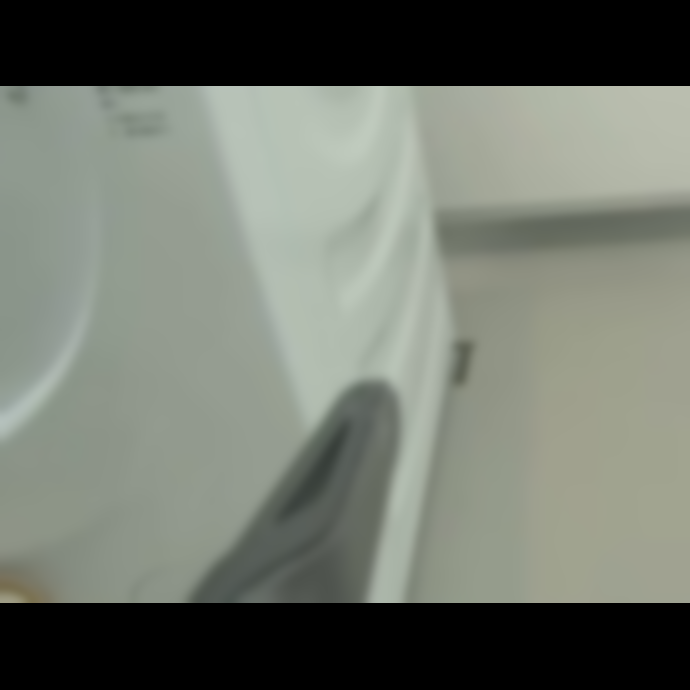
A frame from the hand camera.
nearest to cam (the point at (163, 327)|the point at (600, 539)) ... the point at (163, 327)
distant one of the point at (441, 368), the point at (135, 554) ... the point at (441, 368)
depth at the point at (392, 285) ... 73 cm
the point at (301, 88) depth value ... 55 cm
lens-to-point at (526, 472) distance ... 81 cm
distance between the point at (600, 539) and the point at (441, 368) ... 28 cm
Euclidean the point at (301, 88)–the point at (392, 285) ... 22 cm
